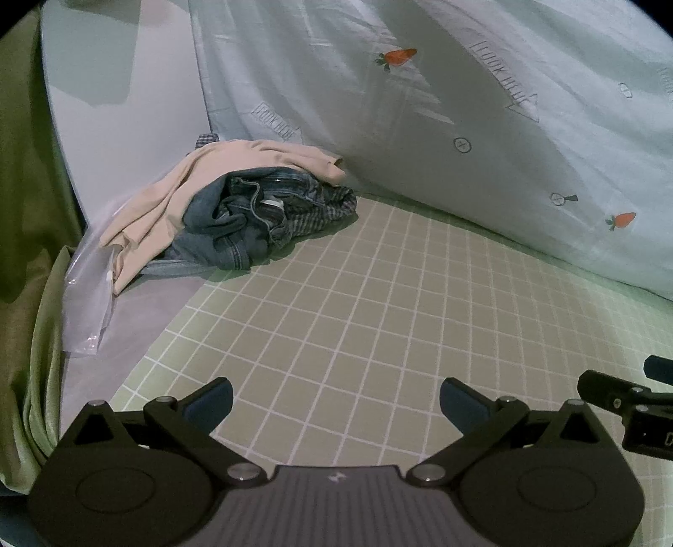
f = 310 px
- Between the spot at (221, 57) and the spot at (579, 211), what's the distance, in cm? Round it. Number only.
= 81
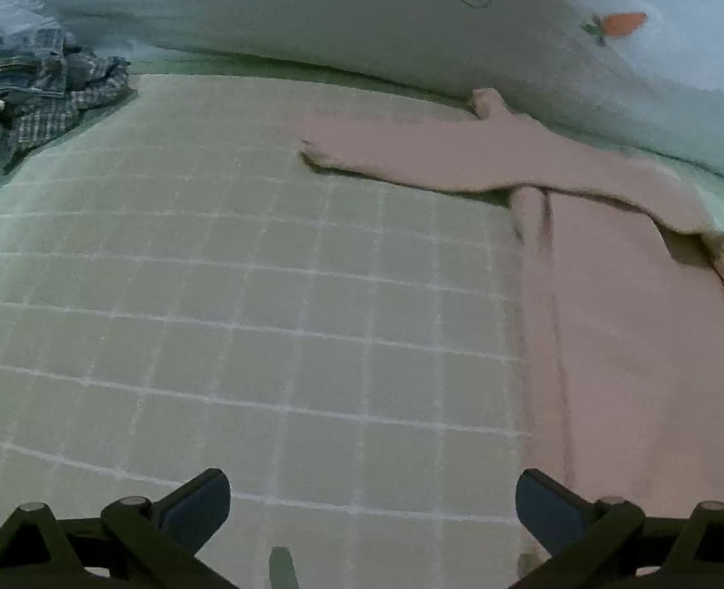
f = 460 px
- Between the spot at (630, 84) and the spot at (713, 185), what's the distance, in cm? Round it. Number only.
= 22
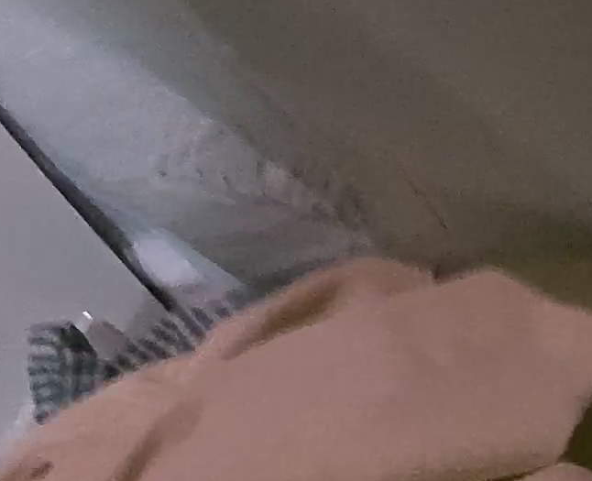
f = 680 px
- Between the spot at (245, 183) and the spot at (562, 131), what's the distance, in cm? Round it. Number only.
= 18
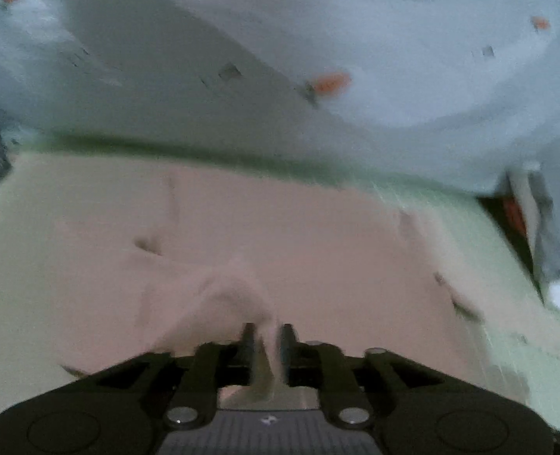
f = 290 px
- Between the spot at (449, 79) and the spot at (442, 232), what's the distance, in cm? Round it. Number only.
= 26
